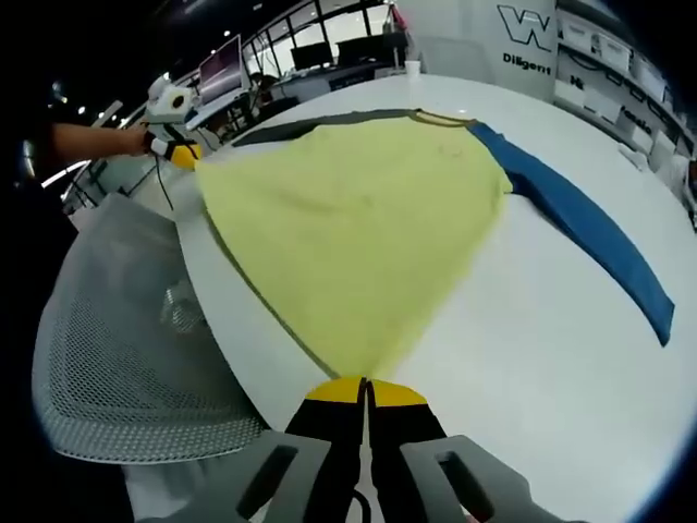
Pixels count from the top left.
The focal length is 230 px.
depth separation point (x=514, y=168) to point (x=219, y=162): 0.208 metres
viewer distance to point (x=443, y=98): 0.450 metres
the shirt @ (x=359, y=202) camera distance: 0.226 metres
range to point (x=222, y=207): 0.255 metres
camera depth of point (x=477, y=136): 0.283 metres
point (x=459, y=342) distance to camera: 0.135 metres
